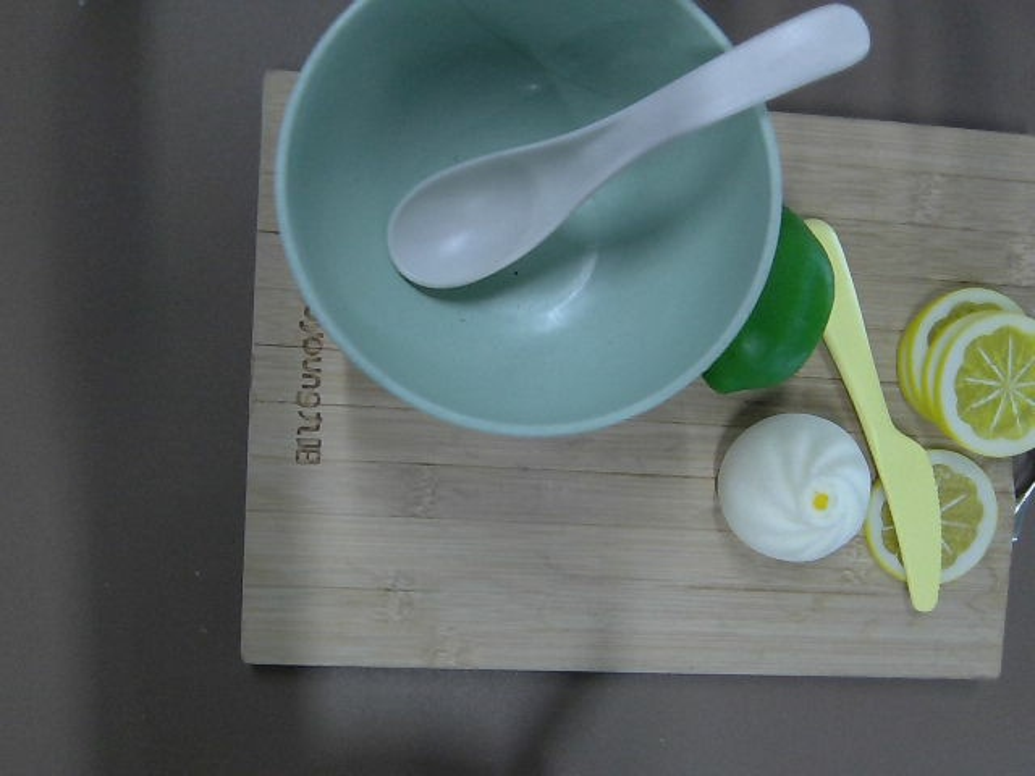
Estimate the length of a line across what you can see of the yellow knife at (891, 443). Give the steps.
Actual size ≈ 16.6 cm
Edges: (816, 218), (939, 586)
Size in the image = √((939 - 816)² + (586 - 218)²) = 388 px
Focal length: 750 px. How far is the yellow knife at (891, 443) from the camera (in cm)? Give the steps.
Depth = focal length · actual size / size in the image = 750 · 16.6 / 388 = 32.1 cm
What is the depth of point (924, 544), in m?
0.319
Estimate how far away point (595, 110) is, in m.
0.246
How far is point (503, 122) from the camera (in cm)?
24.9
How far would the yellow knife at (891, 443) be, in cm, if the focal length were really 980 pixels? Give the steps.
Depth = focal length · actual size / size in the image = 980 · 16.6 / 388 = 41.9 cm
